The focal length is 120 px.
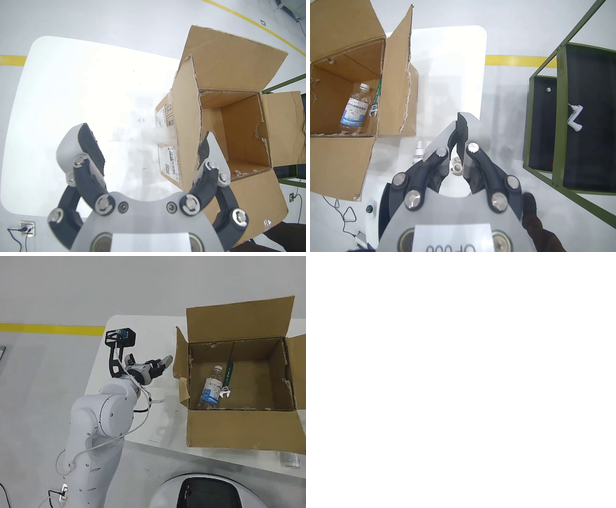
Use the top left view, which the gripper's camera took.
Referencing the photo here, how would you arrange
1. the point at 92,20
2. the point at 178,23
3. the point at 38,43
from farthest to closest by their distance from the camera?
the point at 178,23 → the point at 92,20 → the point at 38,43

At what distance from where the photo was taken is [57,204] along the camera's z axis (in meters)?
0.311

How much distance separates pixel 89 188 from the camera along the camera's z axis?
6.8cm

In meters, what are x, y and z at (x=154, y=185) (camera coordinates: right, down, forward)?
(0.017, 0.200, 0.384)

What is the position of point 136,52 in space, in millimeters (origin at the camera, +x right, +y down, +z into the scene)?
(-48, -292, 436)

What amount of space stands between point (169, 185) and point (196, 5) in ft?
2.990

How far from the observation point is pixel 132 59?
428 millimetres

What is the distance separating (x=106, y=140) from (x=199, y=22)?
0.730m

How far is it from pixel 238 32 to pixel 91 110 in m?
0.909

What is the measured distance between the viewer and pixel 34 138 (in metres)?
0.322

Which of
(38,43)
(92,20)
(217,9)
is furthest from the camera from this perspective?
(217,9)

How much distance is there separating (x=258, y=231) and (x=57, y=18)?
912 mm

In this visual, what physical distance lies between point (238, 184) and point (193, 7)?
0.833 m

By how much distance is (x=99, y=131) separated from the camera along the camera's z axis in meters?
0.369

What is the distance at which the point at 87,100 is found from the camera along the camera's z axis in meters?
0.373

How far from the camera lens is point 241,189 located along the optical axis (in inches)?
10.19

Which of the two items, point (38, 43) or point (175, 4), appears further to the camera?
point (175, 4)

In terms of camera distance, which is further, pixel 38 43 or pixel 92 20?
pixel 92 20

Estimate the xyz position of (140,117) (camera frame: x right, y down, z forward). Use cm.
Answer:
(-3.0, -3.5, 40.6)

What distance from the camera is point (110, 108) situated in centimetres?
38.6

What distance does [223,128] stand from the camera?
18.73 inches

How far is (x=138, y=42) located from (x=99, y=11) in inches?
8.29

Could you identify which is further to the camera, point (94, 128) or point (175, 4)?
point (175, 4)
